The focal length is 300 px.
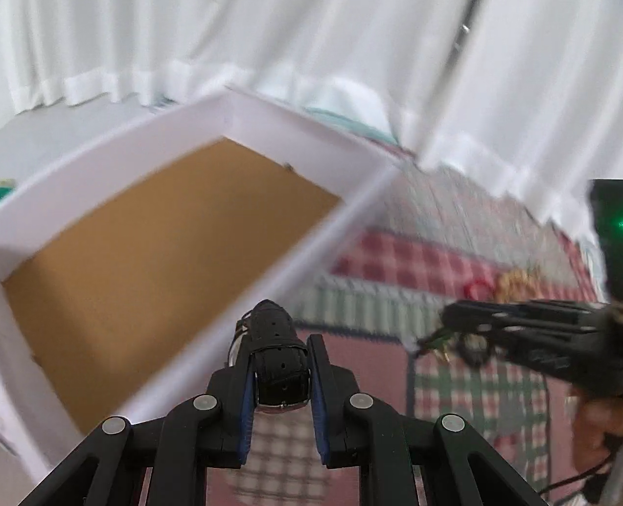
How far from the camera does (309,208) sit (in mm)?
419

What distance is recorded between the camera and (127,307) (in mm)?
269

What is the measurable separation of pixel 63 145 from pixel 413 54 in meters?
0.73

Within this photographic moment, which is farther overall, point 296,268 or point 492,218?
point 492,218

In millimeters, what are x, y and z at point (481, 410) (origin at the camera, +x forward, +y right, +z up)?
(278, 205, -178)

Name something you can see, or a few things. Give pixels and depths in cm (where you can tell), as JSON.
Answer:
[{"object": "open white box", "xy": [18, 192]}, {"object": "black leather-strap watch", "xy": [277, 349], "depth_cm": 10.2}]

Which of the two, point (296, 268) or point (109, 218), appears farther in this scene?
point (109, 218)

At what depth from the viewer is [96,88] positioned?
56.1 centimetres

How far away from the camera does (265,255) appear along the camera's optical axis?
0.35 metres

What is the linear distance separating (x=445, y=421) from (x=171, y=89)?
0.71 metres

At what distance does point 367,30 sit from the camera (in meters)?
0.48

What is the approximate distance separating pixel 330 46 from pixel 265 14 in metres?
0.14

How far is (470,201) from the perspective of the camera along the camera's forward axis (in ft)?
1.78

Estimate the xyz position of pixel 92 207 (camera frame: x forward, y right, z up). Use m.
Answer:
(0.332, -0.296, 0.068)

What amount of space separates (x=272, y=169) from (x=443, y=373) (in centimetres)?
37.5

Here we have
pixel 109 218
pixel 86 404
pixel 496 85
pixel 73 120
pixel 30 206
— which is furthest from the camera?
pixel 73 120

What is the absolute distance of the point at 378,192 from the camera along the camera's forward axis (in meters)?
0.33

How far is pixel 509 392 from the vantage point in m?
0.30
